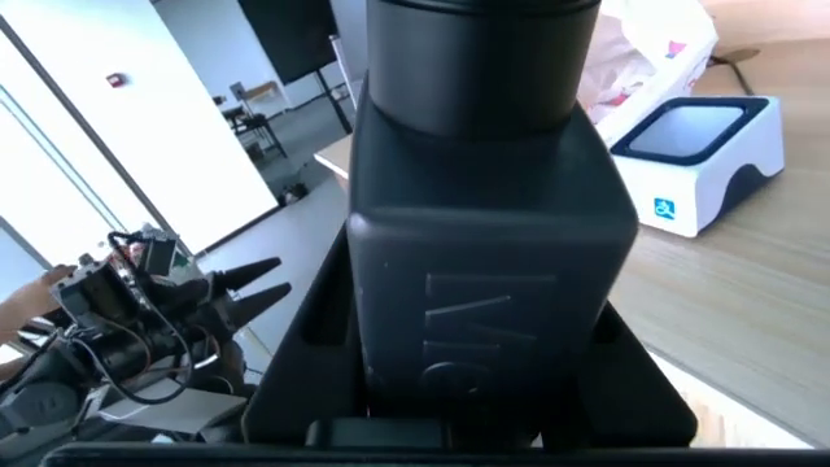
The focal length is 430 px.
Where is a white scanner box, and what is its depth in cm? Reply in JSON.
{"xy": [698, 156], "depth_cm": 32.8}
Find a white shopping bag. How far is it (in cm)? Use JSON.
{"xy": [636, 23], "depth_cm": 53.7}
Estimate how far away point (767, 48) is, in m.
0.55
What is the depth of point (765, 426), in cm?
22.2
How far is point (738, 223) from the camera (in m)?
0.33
